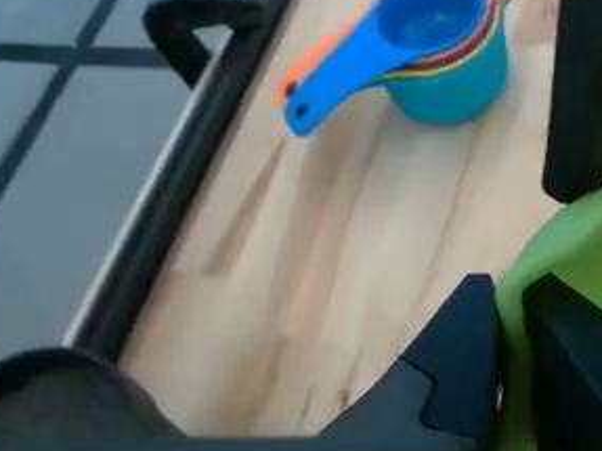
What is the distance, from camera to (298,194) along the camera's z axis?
0.436 metres

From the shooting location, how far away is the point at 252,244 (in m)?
0.431

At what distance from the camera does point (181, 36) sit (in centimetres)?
52.4

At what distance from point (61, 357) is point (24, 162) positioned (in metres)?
1.728

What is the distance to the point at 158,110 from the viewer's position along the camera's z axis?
1.831m

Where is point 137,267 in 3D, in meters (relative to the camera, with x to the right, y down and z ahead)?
(-0.096, 0.025, 0.443)

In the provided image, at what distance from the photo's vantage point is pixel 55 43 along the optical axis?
2168mm

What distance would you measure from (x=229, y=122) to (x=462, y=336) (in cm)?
42.1

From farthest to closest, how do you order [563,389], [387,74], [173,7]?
[173,7] > [387,74] > [563,389]

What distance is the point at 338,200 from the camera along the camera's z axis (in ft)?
1.386

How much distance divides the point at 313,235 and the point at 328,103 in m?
0.082

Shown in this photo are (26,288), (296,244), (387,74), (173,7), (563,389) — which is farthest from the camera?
(26,288)

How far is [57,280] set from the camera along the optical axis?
65.42 inches

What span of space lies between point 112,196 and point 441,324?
170.8cm

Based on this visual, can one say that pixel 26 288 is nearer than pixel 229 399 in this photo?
No

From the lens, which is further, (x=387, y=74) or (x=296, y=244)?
(x=296, y=244)

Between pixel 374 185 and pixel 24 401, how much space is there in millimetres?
210

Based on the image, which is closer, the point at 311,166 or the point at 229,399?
the point at 229,399

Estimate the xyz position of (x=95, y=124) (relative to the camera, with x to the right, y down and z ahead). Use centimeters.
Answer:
(-52.0, -26.5, 190.0)

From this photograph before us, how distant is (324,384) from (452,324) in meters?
0.294

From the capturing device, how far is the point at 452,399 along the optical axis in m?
0.065

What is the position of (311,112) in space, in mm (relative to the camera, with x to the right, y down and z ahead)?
(7, -64, 387)

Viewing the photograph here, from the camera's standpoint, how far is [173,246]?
1.500ft
